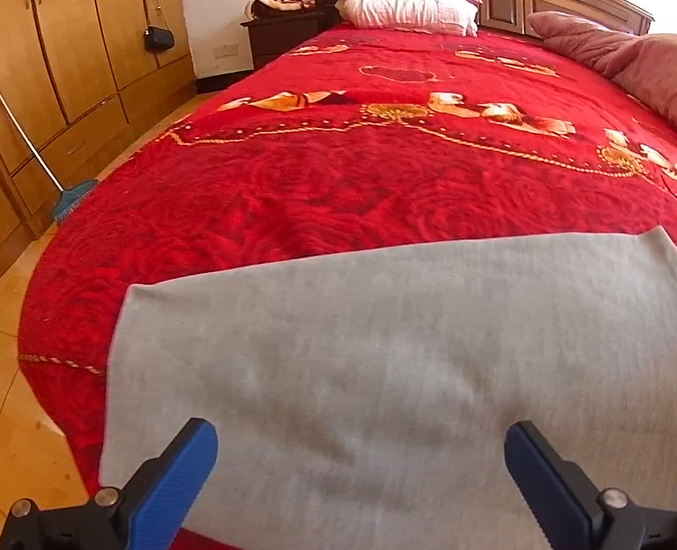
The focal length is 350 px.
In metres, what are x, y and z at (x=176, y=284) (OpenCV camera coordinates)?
(-0.097, 0.003, 0.195)

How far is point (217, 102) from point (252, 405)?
0.532 meters

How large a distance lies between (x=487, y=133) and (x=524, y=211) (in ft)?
0.511

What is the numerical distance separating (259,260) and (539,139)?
0.337 metres

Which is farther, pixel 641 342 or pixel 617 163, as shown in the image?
pixel 617 163

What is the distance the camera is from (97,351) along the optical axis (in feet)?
0.586

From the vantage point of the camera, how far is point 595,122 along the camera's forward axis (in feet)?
1.385

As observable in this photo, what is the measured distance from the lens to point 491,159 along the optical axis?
28.7cm

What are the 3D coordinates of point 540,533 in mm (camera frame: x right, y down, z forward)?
(90, 112, 105)

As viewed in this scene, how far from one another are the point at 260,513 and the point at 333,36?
137.3cm

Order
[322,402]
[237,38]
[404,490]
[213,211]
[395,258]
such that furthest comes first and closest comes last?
[237,38]
[213,211]
[395,258]
[322,402]
[404,490]

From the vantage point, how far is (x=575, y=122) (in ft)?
1.318

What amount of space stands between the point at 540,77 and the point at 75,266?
3.049 feet

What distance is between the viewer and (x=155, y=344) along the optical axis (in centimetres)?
17.5

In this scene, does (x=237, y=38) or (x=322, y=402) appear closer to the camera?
(x=322, y=402)

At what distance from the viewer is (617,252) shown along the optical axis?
18.5cm

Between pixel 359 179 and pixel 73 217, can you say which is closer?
pixel 359 179

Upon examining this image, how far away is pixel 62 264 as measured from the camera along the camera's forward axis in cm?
23.9

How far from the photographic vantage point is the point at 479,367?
15.1 cm

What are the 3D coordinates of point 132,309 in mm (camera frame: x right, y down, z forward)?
(-127, 17, 189)

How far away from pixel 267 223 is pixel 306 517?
0.179 metres

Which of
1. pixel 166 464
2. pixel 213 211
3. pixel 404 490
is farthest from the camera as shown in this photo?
pixel 213 211

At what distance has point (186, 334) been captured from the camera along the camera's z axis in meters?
0.176
